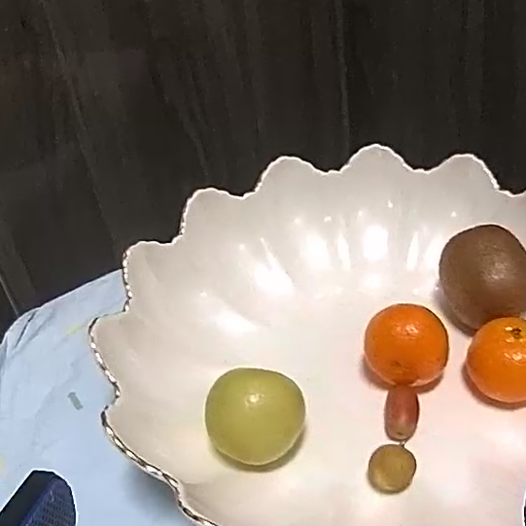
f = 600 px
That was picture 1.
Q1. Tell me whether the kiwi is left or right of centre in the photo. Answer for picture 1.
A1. right

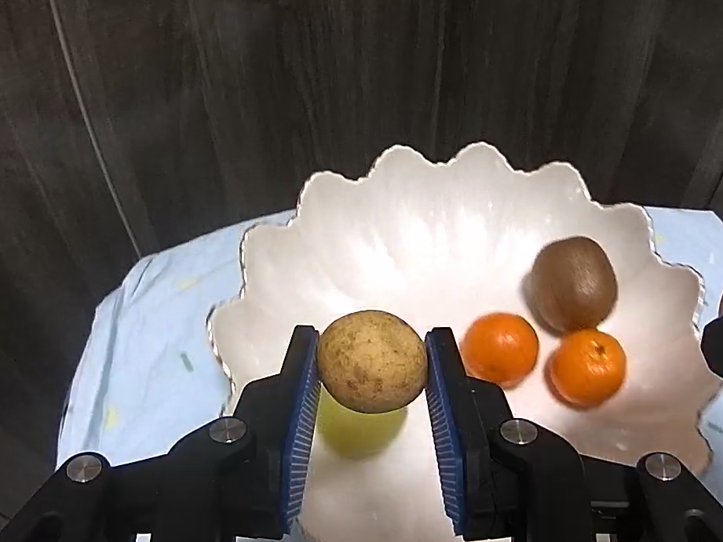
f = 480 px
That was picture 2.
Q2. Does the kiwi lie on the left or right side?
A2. right

